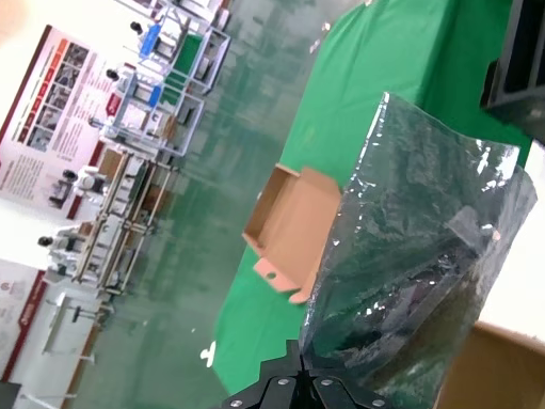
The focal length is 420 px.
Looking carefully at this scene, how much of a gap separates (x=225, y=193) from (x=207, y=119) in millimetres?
2505

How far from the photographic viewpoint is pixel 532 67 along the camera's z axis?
454mm

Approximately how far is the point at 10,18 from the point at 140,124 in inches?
115.91

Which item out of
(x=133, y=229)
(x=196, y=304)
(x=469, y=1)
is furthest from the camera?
(x=133, y=229)

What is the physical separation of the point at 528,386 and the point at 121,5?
890.1cm

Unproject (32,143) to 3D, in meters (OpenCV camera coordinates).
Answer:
(-4.282, -1.086, 7.522)

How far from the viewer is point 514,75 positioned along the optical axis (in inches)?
17.79

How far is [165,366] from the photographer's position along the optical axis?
4742 millimetres

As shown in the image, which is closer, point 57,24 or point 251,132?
point 251,132

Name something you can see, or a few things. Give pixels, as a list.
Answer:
- held bag [415, 246]

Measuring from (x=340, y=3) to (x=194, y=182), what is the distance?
3.52 meters

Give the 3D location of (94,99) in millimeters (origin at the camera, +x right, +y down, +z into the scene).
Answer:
(-3300, -1939, 7798)

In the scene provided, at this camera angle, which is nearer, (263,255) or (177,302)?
(263,255)

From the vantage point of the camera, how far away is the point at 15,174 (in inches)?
294.13

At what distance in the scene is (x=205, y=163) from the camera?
6409mm

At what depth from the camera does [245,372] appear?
42.33 inches

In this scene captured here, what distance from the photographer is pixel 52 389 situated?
25.292 feet

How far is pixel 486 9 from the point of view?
90.8 centimetres
